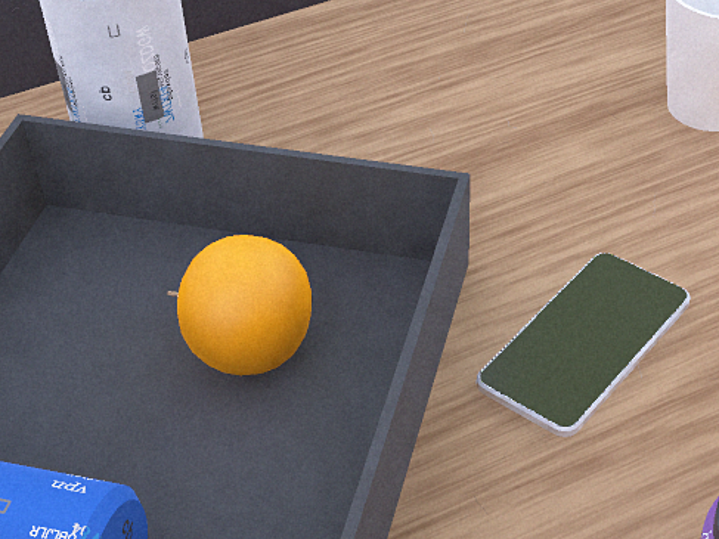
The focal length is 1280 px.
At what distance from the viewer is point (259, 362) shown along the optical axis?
2.365 ft

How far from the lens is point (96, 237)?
0.855m

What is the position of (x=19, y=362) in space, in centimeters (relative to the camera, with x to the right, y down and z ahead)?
(-20.5, 5.6, 77.5)

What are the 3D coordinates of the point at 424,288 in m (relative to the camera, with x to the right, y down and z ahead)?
(0.036, 0.011, 0.702)

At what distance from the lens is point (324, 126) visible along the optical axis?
3.073 ft

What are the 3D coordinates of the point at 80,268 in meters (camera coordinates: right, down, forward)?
(-0.181, -0.001, 0.834)

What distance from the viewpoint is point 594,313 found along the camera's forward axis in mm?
774

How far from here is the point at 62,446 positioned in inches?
28.58

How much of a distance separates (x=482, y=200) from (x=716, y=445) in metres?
0.246

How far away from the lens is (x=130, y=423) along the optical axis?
73.6cm

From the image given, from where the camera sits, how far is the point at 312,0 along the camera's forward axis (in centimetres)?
125.3

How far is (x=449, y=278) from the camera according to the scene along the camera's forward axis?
75.2cm

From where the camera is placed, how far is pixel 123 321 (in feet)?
2.613
